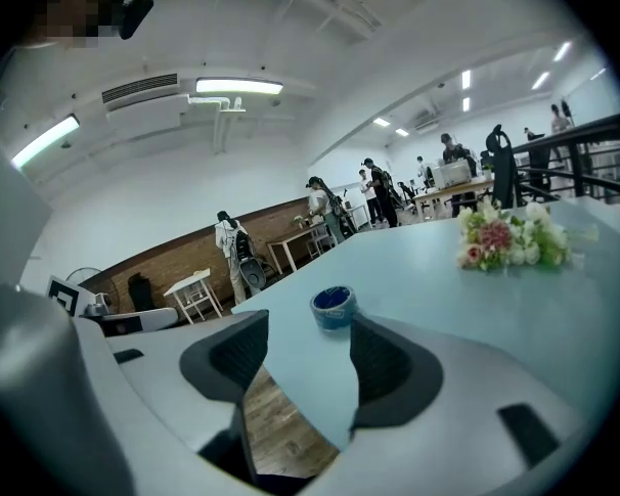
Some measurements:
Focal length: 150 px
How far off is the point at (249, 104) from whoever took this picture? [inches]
78.4 inches
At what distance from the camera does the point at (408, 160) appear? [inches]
188.9 inches
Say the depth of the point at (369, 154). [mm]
5190 millimeters
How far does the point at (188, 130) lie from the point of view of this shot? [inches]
73.5 inches
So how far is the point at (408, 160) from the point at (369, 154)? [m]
1.517 meters
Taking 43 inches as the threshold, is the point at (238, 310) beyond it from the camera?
no
